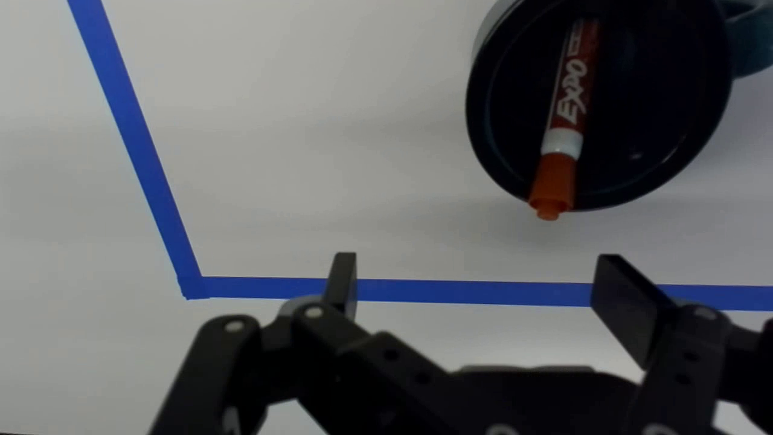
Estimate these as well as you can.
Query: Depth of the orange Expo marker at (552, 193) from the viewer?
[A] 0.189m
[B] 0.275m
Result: A
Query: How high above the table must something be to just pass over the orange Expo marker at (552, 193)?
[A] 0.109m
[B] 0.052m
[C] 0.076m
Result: A
